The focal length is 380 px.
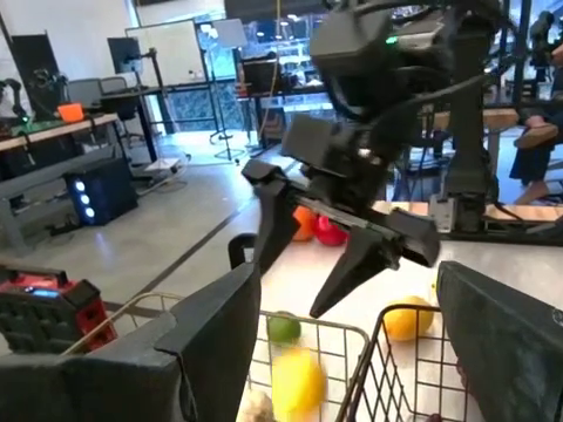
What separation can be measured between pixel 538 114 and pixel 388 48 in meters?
2.20

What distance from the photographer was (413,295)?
0.53m

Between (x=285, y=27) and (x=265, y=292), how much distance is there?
456.0cm

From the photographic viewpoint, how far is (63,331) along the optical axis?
5.487ft

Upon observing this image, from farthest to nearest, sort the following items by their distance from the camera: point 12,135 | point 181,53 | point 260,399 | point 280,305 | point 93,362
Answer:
point 181,53
point 12,135
point 280,305
point 260,399
point 93,362

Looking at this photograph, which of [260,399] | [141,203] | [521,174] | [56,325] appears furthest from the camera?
[141,203]

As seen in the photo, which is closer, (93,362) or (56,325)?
(93,362)

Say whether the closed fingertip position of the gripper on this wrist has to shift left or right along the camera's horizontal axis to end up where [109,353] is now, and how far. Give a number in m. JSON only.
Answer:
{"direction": "left", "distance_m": 0.046}

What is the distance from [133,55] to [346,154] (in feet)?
13.40

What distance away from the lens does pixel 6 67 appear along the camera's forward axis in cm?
380.3

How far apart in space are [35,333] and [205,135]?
3.84m

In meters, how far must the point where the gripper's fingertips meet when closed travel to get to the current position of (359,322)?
0.47

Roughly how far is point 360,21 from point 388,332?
38.6cm

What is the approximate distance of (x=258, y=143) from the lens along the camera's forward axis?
4942 millimetres

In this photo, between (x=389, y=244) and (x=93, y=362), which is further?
(x=389, y=244)

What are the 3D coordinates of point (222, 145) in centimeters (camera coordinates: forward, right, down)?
(501.3, -75.7, -84.4)

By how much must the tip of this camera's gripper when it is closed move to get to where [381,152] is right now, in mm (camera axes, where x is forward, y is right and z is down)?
(171, 56, -64)

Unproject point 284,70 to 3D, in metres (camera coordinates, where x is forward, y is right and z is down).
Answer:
(3.910, 0.036, -1.437)

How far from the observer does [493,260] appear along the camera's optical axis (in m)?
0.64

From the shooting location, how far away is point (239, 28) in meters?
4.58

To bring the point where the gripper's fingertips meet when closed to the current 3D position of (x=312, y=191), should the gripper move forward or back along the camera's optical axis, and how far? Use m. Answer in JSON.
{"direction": "forward", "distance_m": 0.204}

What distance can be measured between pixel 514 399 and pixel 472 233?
2.356 ft

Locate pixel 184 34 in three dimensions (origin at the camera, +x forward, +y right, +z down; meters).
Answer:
(4.807, -1.187, -2.184)

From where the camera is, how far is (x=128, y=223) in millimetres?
3246

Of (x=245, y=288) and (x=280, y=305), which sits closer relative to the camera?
(x=245, y=288)

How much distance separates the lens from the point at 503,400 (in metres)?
0.07

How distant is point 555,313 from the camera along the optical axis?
6.8 cm
